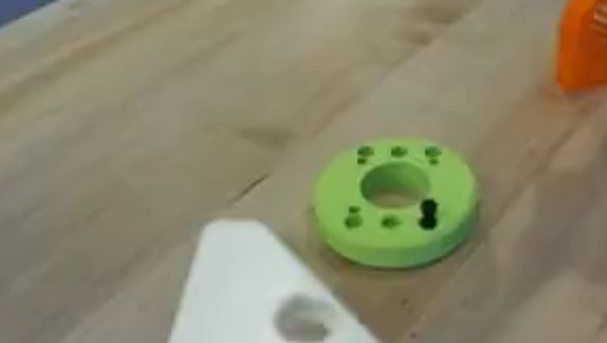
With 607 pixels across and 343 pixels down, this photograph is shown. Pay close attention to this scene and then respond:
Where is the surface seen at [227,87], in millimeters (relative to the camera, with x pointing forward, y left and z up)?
(548, 52, 59)

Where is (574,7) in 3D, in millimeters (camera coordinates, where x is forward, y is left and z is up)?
(464, -170, 103)

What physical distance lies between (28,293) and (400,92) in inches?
10.04

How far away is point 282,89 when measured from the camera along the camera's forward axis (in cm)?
53.8

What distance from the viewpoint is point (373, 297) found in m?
0.38

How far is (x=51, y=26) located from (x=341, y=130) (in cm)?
29.2

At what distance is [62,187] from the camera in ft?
1.59

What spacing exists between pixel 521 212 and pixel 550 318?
73 millimetres

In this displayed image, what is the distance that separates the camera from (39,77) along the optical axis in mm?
590

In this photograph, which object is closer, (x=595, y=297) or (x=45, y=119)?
(x=595, y=297)

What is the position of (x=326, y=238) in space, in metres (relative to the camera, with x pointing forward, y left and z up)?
(0.406, -0.013, -0.035)

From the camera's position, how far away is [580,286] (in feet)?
1.21

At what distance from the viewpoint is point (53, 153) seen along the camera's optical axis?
0.51 m

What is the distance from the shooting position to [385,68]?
54.3cm

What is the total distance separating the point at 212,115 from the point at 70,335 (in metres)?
0.18

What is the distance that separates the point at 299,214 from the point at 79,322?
0.406 ft

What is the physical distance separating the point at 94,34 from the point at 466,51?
295mm

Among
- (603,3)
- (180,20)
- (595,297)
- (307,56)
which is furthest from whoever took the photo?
(180,20)

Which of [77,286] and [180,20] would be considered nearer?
[77,286]

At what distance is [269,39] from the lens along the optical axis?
23.40 inches

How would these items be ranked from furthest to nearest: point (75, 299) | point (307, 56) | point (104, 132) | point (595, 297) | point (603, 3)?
point (307, 56) > point (104, 132) > point (603, 3) > point (75, 299) > point (595, 297)

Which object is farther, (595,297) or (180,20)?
(180,20)

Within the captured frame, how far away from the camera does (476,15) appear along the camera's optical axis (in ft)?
1.91
